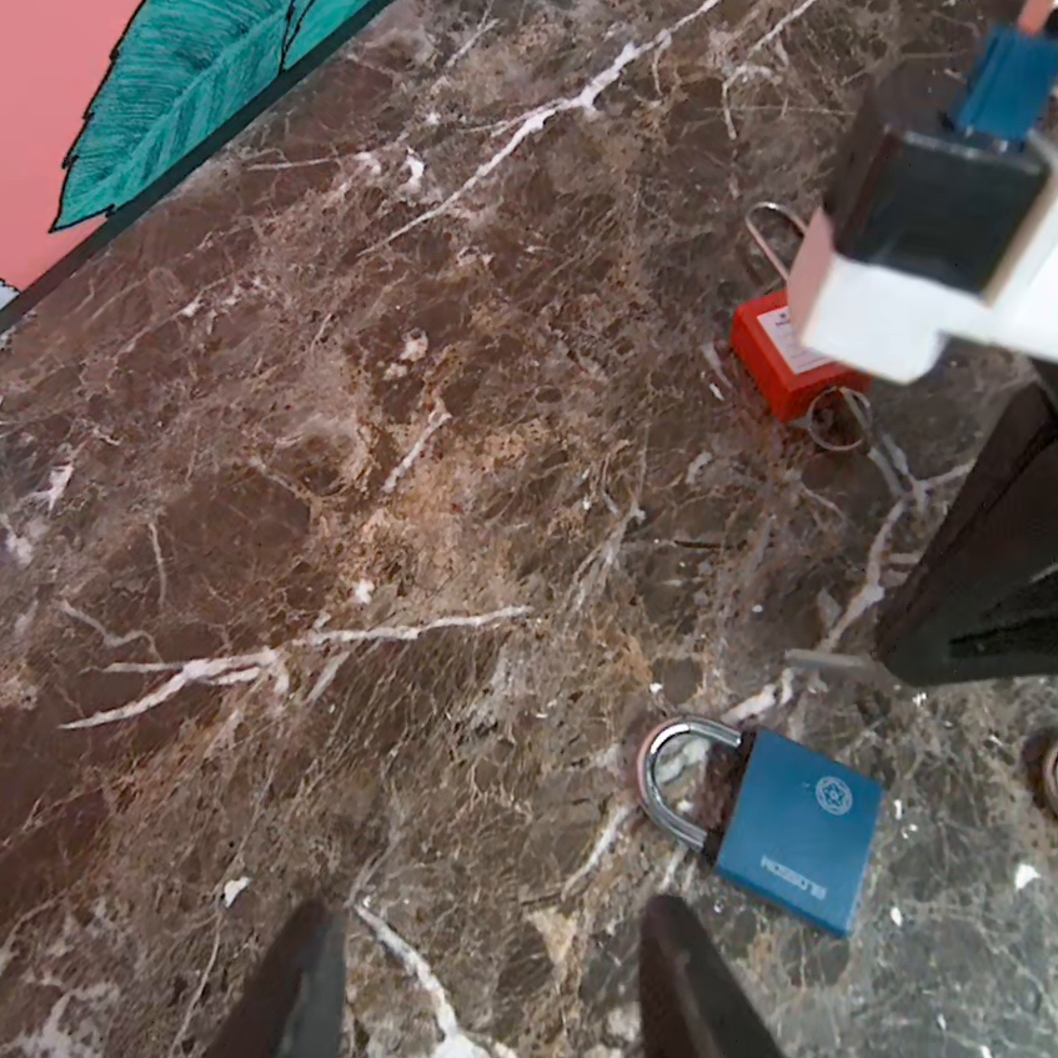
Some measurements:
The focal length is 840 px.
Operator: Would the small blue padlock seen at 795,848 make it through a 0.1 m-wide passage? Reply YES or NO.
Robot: YES.
